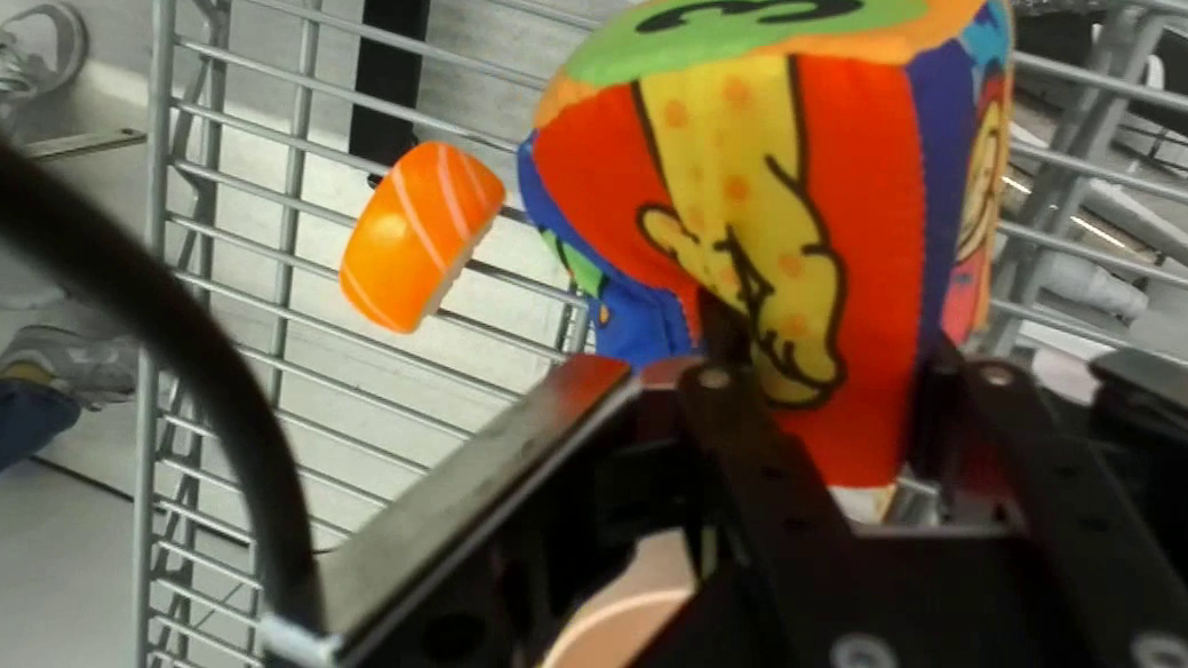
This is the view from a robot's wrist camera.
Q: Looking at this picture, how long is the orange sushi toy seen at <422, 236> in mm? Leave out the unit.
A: 55
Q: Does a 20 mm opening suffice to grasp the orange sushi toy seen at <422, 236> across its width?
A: No
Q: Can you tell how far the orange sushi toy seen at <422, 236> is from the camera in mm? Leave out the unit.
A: 227
